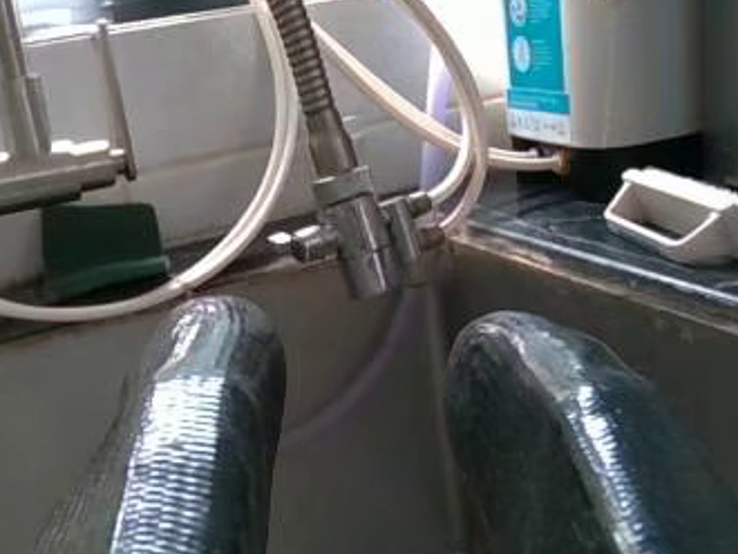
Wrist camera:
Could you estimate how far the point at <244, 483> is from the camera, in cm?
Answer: 6.7 cm
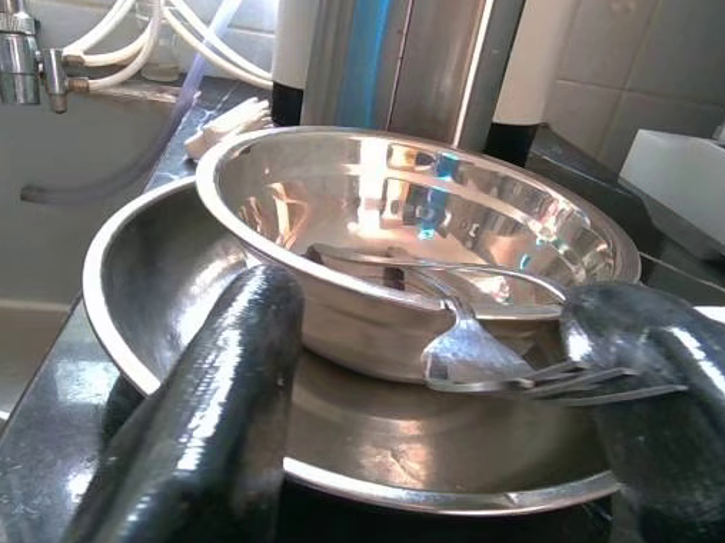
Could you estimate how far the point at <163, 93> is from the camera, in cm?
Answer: 46.9 cm
